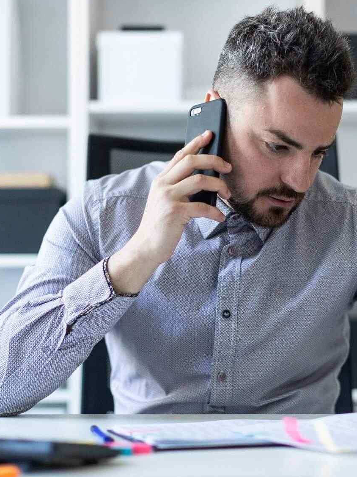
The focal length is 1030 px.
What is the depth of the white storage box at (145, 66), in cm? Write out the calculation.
Endpoints: (97, 66), (183, 66)
Real span ≈ 22.8 cm
Span in pixels = 183 - 97 = 86 px
Depth = focal length · real span / span in pixels = 1030 · 22.8 / 86 = 273.1 cm
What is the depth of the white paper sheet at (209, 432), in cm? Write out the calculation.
Endpoints: (113, 436), (284, 430)
Real span ≈ 17.4 cm
Span in pixels = √((284 - 113)² + (436 - 430)²) = 171 px
Depth = focal length · real span / span in pixels = 1030 · 17.4 / 171 = 104.8 cm
